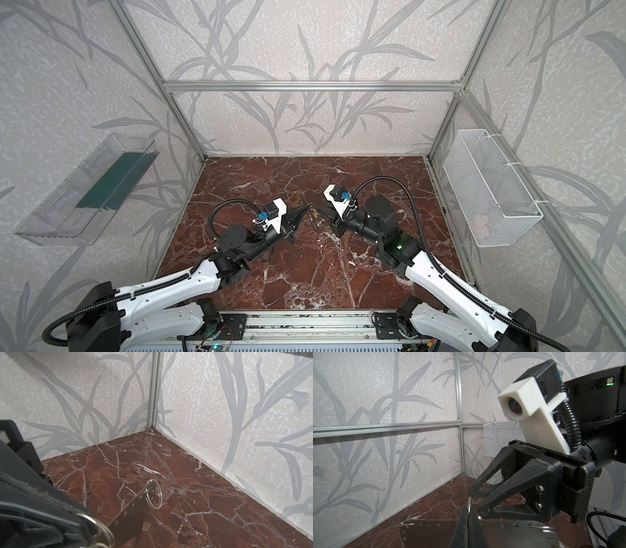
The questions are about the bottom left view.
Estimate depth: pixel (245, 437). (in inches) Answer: 25.0 in.
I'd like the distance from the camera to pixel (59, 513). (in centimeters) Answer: 8.9 cm.
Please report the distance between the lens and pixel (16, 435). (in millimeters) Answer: 146 mm.
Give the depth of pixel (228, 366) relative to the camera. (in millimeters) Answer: 624 mm.
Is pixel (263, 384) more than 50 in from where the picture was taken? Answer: No.
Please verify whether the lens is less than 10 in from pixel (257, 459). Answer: No.
